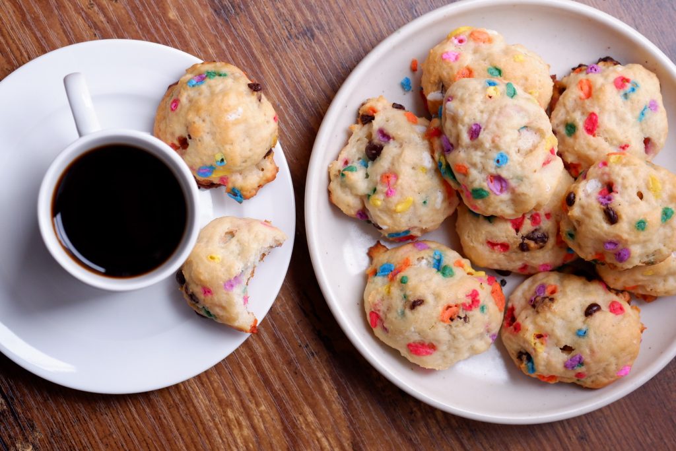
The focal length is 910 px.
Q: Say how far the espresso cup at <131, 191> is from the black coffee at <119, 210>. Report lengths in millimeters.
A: 10 mm.
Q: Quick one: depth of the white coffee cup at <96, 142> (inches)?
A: 15.2 in.
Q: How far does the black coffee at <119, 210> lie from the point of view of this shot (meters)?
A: 0.412 m.
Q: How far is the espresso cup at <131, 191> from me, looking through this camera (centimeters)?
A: 41.1 cm.
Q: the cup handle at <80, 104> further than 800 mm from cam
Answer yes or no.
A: No.
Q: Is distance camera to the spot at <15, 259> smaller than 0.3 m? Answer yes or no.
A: No.
